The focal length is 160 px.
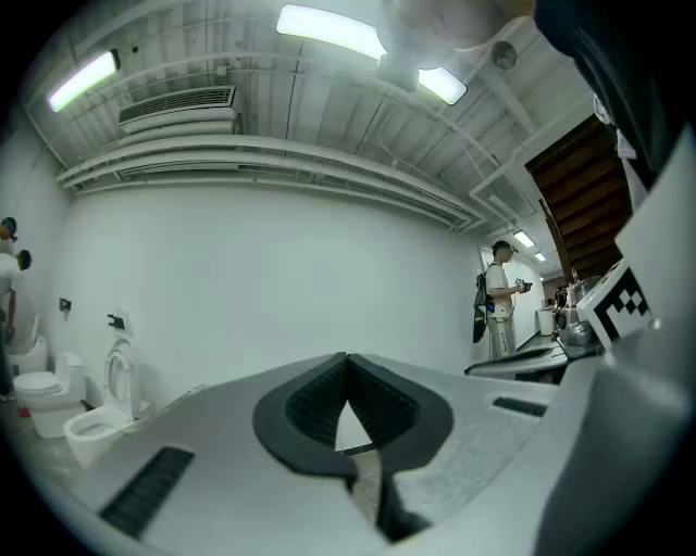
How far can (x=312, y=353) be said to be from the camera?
3.972ft

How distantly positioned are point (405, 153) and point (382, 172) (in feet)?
1.946

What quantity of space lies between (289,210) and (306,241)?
0.393m

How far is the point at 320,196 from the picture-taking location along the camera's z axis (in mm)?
1707

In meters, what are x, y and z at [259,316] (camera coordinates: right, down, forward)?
(-0.678, 0.309, 1.161)

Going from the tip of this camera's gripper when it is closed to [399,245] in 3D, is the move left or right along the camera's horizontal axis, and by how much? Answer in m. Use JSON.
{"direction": "right", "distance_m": 0.613}

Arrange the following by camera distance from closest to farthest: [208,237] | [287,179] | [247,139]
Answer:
[247,139] < [208,237] < [287,179]

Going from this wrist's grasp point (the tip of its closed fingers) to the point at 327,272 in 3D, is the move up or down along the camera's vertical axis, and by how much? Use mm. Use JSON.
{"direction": "up", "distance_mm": 96}

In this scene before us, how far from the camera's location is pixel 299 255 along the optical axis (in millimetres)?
1422

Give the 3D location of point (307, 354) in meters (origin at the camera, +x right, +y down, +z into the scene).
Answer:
(-0.313, 0.612, 1.194)

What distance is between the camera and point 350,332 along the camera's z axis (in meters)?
1.364

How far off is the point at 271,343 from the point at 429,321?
1586 millimetres

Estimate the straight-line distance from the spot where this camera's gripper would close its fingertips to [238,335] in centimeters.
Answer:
132.0

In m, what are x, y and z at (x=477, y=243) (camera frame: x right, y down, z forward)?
(2.565, -0.648, 2.687)

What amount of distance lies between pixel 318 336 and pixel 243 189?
1630 millimetres

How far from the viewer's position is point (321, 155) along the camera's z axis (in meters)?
1.215

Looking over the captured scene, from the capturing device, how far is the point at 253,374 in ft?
3.325

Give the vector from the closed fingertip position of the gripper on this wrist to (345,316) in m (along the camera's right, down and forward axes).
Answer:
(-0.024, 0.293, 1.284)

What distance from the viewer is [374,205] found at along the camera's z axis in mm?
1945

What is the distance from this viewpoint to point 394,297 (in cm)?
162.4

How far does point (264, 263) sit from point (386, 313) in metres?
1.198

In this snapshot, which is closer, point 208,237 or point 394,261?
point 208,237

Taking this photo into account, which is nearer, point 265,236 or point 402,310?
point 265,236

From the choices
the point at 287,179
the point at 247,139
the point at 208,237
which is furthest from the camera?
the point at 287,179

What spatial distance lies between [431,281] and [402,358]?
98.4 centimetres

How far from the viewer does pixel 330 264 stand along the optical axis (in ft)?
4.909

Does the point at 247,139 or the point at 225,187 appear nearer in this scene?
the point at 247,139
